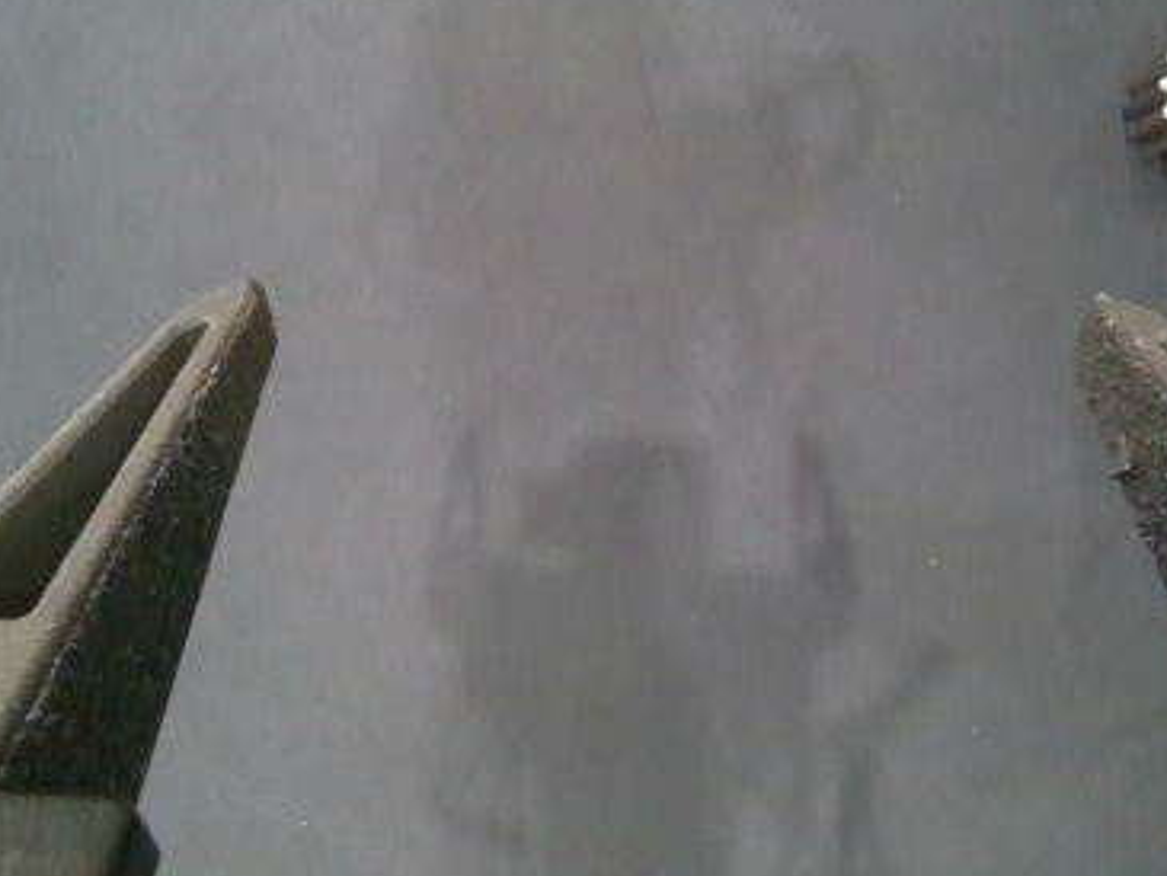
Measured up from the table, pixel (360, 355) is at 0mm.
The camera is 336mm above the table.
